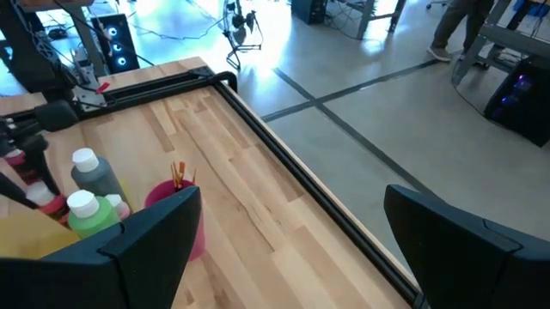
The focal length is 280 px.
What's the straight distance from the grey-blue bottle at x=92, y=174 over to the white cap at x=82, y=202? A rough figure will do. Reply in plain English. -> The distance of the grey-blue bottle at x=92, y=174 from the white cap at x=82, y=202 is about 73 mm.
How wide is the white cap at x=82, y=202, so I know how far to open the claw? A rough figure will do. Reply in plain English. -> The span of the white cap at x=82, y=202 from edge to edge is 28 mm.
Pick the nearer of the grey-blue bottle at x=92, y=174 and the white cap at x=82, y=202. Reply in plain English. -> The nearer to the camera, of the grey-blue bottle at x=92, y=174 and the white cap at x=82, y=202, is the white cap.
